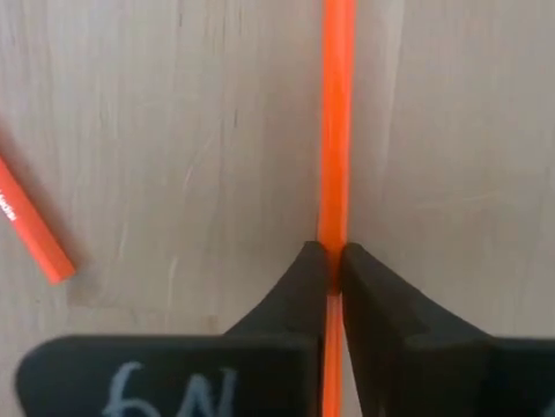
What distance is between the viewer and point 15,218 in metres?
0.108

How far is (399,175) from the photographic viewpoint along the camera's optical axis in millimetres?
104

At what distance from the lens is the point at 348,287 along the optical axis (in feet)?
0.298

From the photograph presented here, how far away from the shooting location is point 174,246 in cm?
11.2

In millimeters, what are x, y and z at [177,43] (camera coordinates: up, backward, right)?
(43, -99, -26)

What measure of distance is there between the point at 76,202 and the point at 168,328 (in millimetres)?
46

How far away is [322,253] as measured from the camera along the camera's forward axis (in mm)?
99

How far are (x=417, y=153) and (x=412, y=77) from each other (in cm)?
2.0

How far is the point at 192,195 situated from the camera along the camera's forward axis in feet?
0.354

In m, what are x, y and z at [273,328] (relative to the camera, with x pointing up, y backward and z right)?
(-0.019, -0.061, -0.001)

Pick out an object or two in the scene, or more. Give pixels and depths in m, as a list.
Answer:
- orange pencil (335,116): 0.099 m

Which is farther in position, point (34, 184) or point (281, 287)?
point (34, 184)

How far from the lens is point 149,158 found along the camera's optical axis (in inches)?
4.18

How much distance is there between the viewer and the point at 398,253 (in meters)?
0.109

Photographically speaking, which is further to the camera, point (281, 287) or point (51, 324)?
point (51, 324)

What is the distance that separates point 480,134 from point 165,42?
8.8cm

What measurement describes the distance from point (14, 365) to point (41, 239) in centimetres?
4.6
